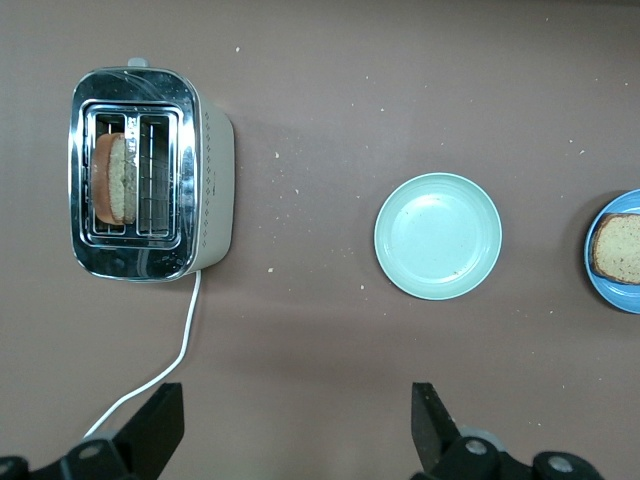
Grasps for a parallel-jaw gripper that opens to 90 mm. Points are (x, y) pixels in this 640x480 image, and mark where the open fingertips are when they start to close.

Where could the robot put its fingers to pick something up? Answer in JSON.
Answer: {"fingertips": [[372, 239], [428, 243]]}

